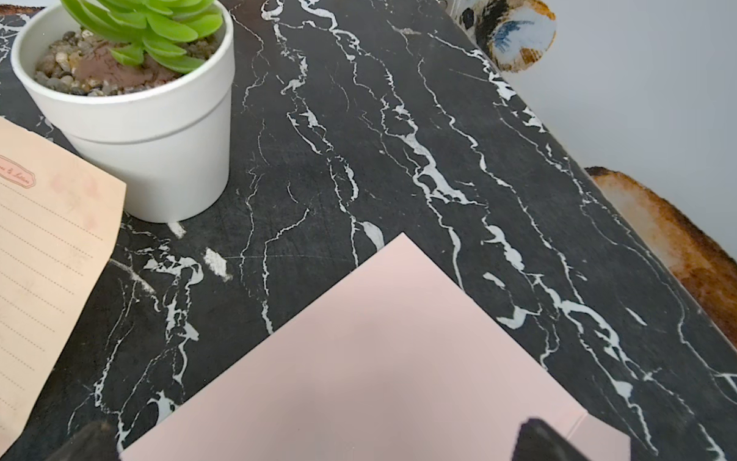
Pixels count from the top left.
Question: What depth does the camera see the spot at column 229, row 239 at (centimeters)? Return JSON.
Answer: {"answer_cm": 21.2}

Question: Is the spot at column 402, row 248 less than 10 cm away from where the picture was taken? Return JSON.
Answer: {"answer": false}

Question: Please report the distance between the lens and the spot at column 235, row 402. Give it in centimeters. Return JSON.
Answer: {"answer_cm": 17.0}

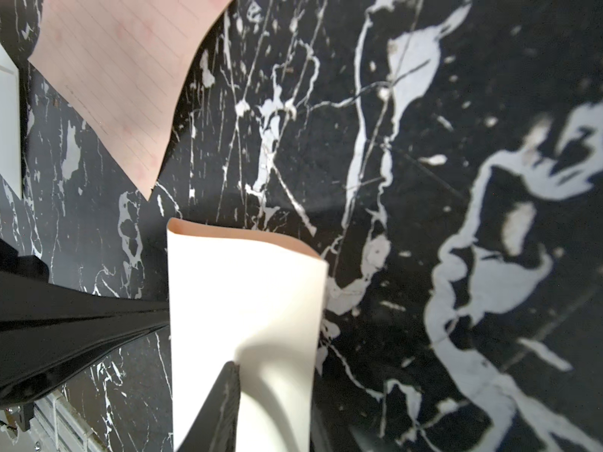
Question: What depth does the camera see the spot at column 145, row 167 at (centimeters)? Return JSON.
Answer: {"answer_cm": 12.9}

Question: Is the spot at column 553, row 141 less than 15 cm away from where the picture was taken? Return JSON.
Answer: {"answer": true}

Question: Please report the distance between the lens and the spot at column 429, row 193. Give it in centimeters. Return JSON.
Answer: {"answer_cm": 8.0}

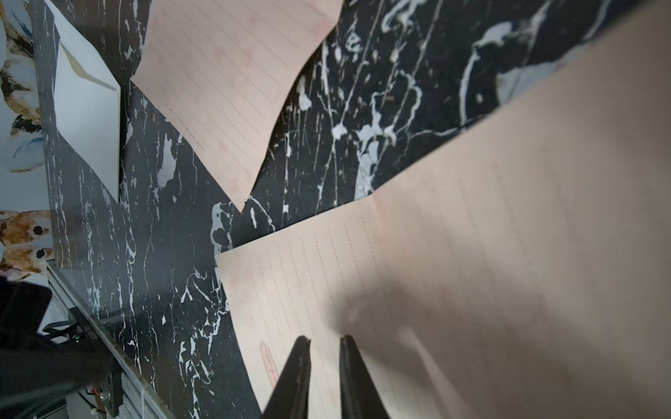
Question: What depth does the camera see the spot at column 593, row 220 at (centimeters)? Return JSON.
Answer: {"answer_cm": 6.6}

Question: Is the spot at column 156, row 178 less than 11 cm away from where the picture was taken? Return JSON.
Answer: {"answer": false}

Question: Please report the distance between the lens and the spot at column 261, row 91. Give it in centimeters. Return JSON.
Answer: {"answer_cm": 12.1}

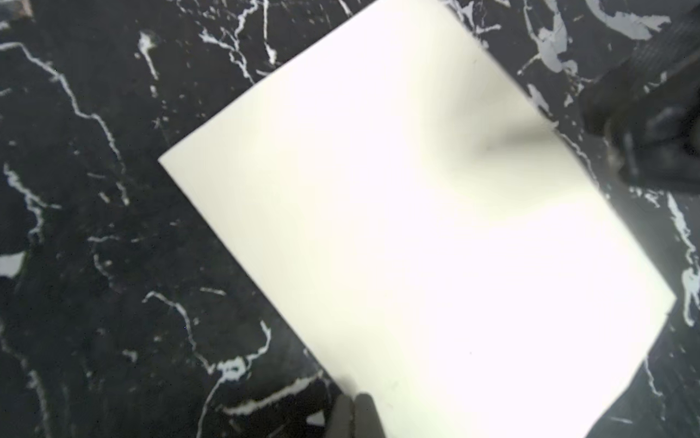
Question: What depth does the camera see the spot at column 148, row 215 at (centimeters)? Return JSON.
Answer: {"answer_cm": 9.7}

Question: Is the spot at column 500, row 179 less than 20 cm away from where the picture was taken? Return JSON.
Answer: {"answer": true}

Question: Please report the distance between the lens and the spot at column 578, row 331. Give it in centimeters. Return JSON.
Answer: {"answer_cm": 12.2}

